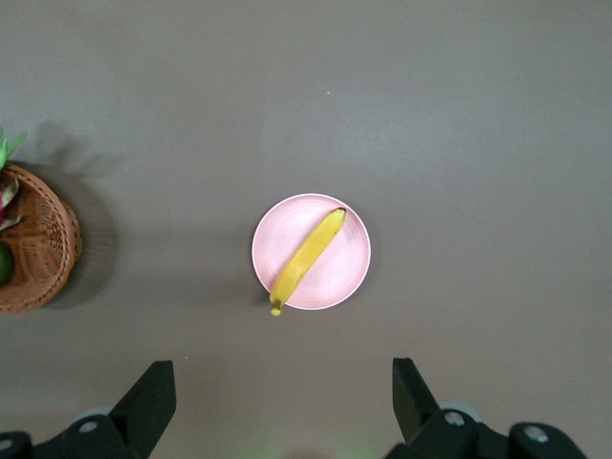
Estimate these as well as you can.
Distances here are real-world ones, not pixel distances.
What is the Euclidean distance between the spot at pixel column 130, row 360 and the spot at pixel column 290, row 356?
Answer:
295 mm
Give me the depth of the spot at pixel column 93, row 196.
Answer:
637 mm
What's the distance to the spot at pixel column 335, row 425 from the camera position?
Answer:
683 mm
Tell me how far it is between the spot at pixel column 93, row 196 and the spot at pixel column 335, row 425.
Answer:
598 mm
